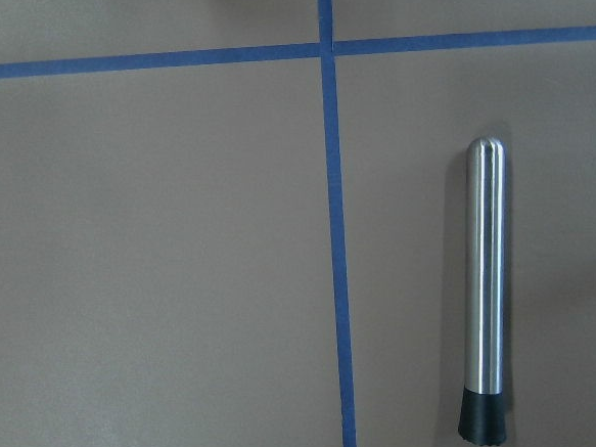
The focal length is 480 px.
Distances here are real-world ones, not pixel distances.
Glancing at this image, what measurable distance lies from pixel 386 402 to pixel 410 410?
1.8 cm

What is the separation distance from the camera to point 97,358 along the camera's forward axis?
348mm

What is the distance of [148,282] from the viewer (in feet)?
1.13

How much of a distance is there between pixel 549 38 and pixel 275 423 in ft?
1.10

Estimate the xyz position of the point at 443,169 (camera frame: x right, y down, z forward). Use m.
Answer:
(0.102, -0.038, 0.332)

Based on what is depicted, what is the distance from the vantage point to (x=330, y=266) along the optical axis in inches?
13.34

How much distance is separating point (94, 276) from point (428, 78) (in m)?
0.27

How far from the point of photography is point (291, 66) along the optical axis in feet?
1.08

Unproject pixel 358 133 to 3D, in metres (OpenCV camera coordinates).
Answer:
(0.042, -0.063, 0.331)

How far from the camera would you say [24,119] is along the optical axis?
13.25 inches

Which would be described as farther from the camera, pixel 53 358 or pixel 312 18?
pixel 53 358

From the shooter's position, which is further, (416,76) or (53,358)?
(53,358)

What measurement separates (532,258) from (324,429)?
0.19m

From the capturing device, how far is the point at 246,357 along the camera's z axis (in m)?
0.34

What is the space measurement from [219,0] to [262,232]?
0.16m

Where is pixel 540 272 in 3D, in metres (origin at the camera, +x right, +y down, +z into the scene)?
(0.173, 0.035, 0.335)

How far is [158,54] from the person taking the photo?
0.33 meters

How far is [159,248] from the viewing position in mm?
341

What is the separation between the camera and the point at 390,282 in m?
0.34

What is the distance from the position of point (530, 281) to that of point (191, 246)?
24.3cm
